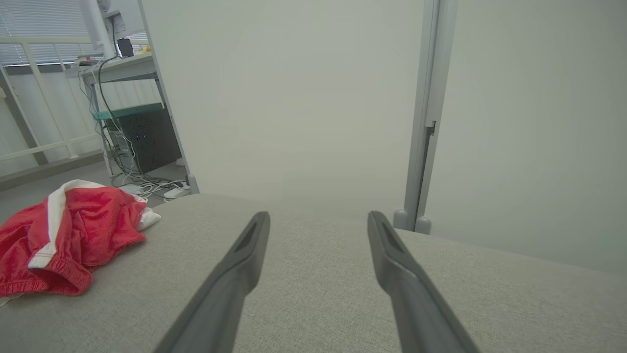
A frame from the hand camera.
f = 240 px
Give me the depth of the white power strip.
60.4in
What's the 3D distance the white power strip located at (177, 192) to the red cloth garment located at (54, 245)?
53.4in
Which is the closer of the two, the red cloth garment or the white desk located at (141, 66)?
the red cloth garment
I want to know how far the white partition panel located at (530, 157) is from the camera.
19.9in
